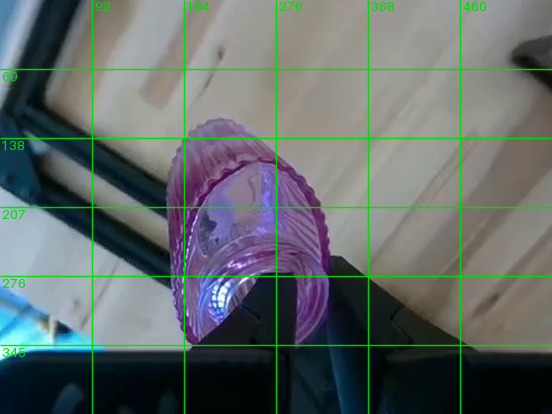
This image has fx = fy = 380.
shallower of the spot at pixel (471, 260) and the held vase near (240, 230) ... The held vase near (240, 230)
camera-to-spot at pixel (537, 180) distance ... 0.292 meters
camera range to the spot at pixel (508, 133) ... 0.286 meters
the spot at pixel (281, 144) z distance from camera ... 0.309 meters
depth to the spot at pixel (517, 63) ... 0.273 meters
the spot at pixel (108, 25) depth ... 0.299 meters
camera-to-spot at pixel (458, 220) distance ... 0.309 meters
